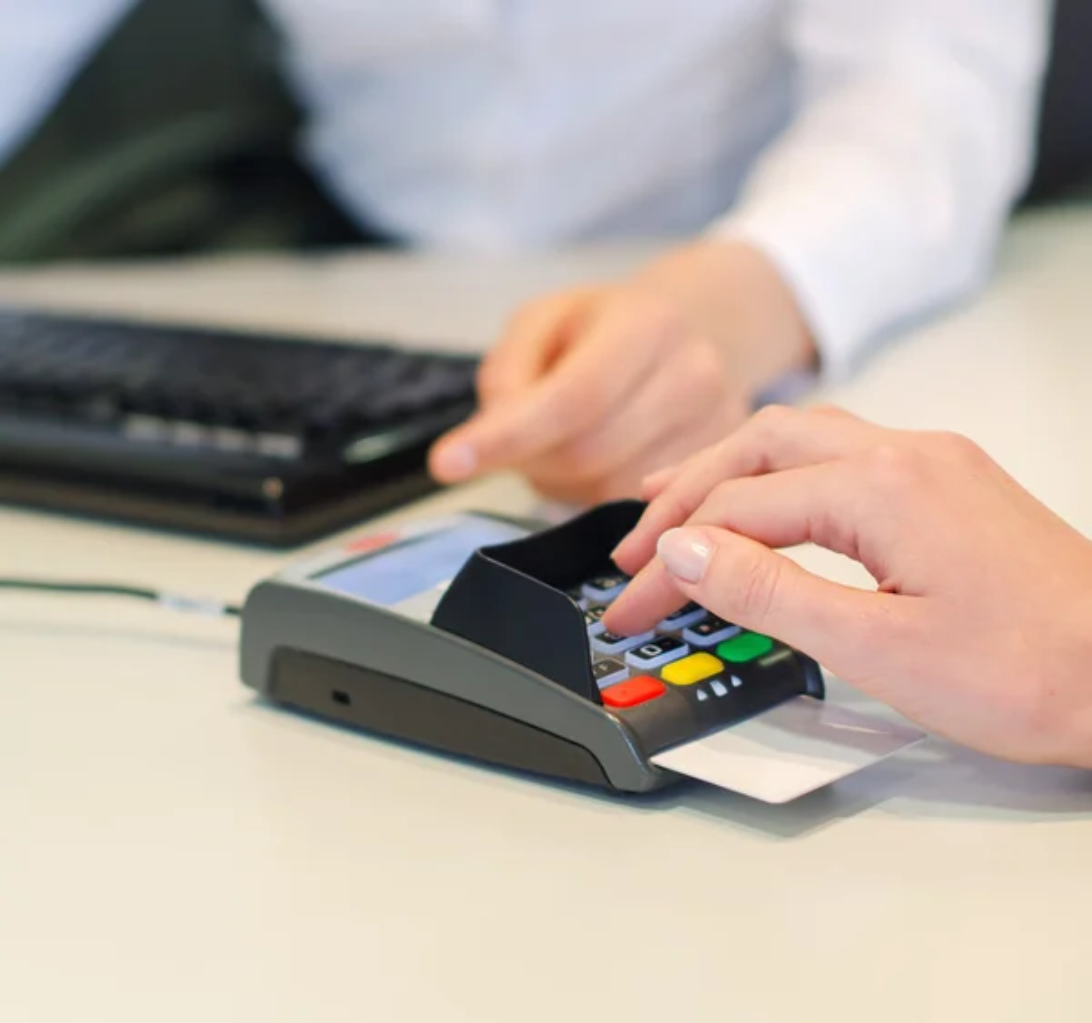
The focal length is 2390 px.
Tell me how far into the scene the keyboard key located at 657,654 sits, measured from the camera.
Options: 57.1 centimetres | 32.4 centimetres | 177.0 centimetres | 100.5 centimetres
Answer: 57.1 centimetres
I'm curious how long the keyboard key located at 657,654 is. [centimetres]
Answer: 1.5 centimetres.
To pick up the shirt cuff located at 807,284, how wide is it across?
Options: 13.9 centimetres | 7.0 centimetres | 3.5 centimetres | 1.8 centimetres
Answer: 7.0 centimetres
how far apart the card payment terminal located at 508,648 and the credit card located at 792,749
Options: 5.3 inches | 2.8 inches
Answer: 2.8 inches
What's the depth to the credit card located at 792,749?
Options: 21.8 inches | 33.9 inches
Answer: 21.8 inches
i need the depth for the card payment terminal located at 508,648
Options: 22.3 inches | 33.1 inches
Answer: 22.3 inches
